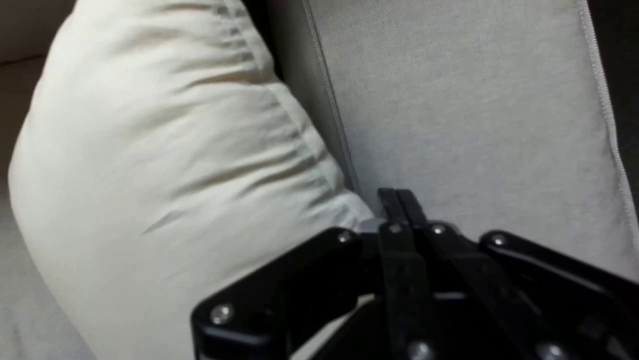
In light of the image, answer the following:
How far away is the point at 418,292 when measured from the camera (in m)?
0.088

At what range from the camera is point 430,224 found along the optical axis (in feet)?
0.431

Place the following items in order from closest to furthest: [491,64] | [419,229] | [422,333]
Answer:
1. [422,333]
2. [419,229]
3. [491,64]

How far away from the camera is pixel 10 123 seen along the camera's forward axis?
0.347 m

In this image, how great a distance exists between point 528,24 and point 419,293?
12.59 inches

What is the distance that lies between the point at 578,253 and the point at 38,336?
50.3cm

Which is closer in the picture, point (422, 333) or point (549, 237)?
point (422, 333)

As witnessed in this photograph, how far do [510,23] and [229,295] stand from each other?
1.080ft

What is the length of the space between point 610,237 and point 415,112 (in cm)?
21.7

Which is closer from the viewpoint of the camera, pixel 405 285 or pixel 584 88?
pixel 405 285

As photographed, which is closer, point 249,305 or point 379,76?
point 249,305

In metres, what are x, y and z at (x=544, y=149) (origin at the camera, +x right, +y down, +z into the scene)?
(0.195, -0.027, 0.322)

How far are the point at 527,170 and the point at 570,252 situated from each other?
0.085 m

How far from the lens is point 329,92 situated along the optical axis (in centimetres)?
31.7

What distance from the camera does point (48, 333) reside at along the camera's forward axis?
345 millimetres

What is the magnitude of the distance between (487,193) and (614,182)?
126mm

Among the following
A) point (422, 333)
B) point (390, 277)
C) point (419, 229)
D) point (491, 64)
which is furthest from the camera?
point (491, 64)

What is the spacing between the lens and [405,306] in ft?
0.269

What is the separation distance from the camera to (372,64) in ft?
1.017

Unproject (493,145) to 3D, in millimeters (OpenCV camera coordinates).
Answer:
(148, -30, 316)

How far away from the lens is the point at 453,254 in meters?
0.108

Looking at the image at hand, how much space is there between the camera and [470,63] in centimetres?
30.7

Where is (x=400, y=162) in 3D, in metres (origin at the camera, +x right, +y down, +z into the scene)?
(0.067, -0.015, 0.315)
